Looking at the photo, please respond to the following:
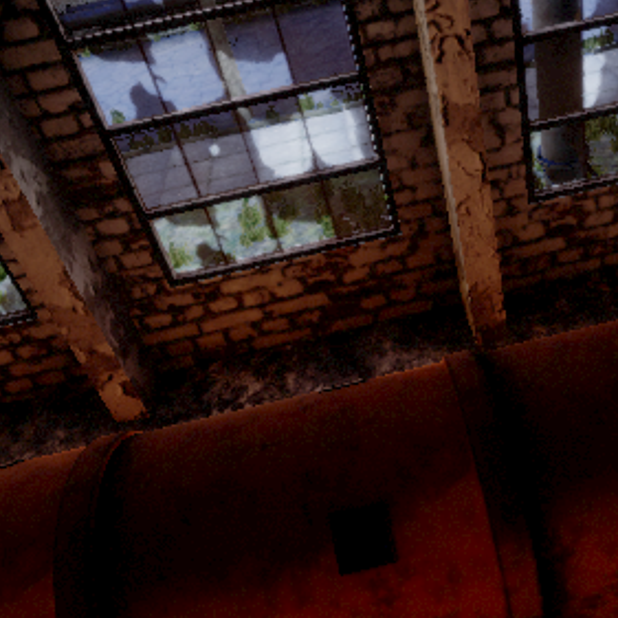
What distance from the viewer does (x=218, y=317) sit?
364 inches

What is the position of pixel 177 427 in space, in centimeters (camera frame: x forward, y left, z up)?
(616, 104, -94)

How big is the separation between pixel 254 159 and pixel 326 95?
308 centimetres

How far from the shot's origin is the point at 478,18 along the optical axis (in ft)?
22.5

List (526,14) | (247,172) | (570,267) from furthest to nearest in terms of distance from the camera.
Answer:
(526,14) → (247,172) → (570,267)

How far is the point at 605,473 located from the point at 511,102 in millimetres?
4349

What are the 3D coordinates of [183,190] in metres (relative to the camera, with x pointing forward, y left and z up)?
(14.76, 2.49, 2.51)

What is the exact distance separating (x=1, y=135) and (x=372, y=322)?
483cm

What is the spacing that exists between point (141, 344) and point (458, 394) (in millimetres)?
5167

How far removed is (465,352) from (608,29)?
1267 centimetres

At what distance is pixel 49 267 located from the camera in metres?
7.68

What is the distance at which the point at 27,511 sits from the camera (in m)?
5.70

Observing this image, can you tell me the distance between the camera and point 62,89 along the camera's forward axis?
7279 mm

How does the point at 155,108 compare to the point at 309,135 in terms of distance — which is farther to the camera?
the point at 155,108

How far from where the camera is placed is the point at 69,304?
8004mm

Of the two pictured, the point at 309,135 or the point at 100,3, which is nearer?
the point at 309,135

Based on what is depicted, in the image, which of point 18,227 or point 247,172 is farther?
point 247,172

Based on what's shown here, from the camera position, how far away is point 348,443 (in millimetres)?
5334

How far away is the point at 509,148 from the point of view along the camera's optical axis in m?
7.82

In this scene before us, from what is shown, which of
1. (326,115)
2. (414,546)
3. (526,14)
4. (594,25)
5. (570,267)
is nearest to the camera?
(414,546)

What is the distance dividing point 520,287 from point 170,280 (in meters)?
4.48

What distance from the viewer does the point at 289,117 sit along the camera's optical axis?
52.9ft

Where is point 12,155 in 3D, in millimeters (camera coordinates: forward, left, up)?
(7050, 2782, 1515)
